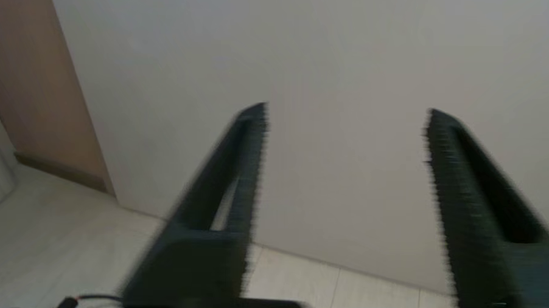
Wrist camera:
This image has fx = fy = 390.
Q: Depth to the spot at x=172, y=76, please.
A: 0.679 m.
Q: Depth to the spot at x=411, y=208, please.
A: 0.723 m.
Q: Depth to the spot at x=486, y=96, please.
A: 0.528 m.
